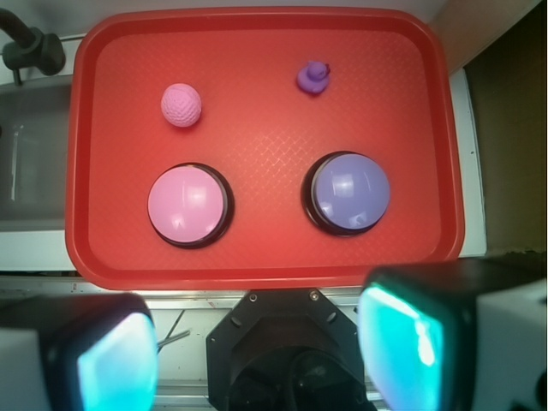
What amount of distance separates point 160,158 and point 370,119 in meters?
0.232

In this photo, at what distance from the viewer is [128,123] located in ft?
0.985

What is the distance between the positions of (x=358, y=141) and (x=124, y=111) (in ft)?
0.842

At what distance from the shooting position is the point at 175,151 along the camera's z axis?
0.980 ft

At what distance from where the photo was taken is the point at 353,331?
261 millimetres

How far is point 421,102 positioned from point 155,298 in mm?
362

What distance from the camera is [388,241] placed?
0.296m

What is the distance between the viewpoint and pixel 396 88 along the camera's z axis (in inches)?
12.24

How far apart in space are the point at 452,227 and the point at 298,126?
0.643ft

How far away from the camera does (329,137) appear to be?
0.997 feet

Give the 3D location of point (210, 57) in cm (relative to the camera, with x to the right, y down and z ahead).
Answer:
(-5.6, -16.9, 30.8)

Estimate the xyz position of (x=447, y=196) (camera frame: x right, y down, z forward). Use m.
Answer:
(0.201, -0.014, 0.294)

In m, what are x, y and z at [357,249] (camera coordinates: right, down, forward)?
(0.102, 0.042, 0.294)

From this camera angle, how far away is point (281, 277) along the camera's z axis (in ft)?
0.913

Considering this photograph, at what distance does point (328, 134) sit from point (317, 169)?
0.055 metres

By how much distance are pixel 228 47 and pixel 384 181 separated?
22.3cm

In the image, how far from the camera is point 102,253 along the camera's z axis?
0.289m

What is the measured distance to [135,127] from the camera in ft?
0.985
